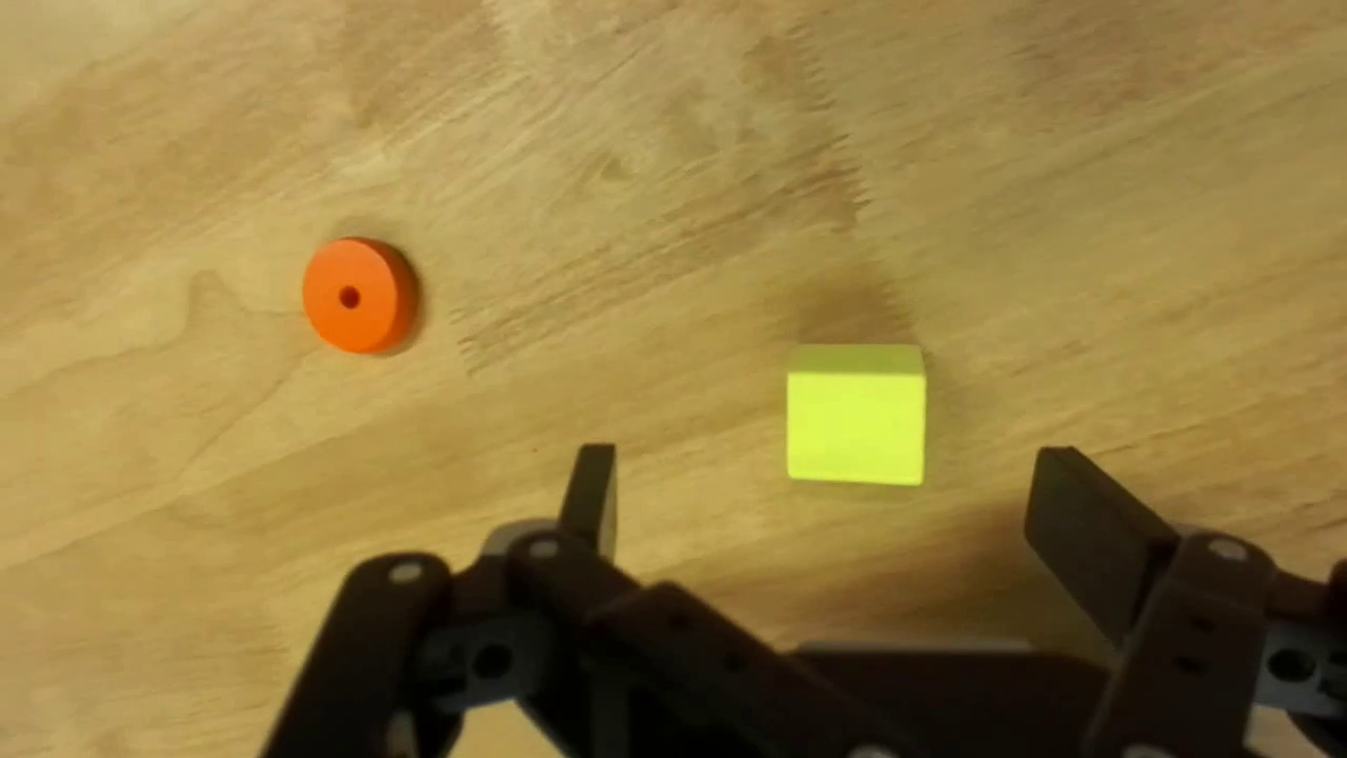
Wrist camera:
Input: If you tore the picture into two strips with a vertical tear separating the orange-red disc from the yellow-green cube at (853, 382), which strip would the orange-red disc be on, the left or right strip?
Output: Left
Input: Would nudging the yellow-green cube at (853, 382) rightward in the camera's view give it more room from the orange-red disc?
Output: Yes
